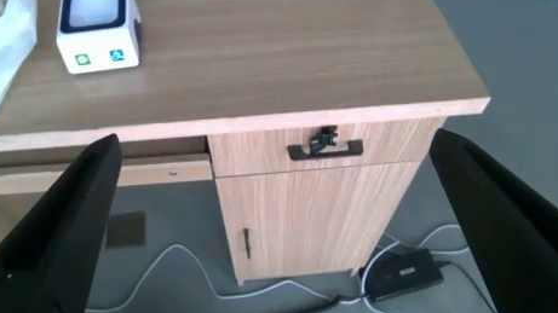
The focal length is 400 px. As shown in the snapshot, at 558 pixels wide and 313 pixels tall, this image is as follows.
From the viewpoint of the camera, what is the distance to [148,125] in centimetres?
45.2

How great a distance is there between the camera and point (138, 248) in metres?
1.010

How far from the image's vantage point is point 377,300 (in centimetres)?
105.1

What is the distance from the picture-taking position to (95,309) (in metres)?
0.922

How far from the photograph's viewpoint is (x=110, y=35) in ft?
1.520
